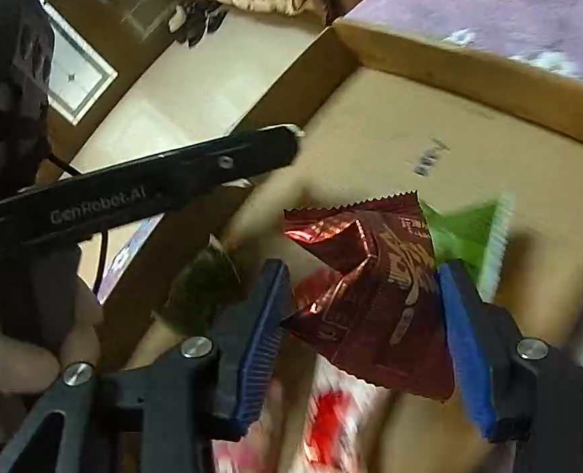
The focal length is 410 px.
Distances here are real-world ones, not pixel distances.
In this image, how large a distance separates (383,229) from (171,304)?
0.141 meters

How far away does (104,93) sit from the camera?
266.1 cm

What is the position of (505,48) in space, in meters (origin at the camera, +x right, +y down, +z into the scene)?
(0.126, -0.110, 0.201)

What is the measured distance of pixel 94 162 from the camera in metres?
2.508

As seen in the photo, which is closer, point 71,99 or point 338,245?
point 338,245

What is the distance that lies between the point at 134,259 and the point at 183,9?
2866 millimetres

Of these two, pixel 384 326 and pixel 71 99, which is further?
pixel 71 99

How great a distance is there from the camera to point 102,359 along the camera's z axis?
0.856 ft

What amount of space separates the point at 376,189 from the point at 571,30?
0.155 metres

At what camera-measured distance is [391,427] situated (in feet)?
0.519

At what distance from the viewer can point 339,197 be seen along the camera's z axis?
0.729 ft

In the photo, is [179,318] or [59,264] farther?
[179,318]

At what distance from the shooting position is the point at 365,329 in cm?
10.7

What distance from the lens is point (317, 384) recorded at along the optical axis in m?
0.170

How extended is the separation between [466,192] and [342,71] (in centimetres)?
13.0

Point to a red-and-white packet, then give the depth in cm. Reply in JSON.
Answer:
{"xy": [332, 442], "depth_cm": 15.1}

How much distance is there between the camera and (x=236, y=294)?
0.717ft

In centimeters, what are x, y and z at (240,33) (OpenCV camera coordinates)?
(-32.7, -114.4, 216.0)
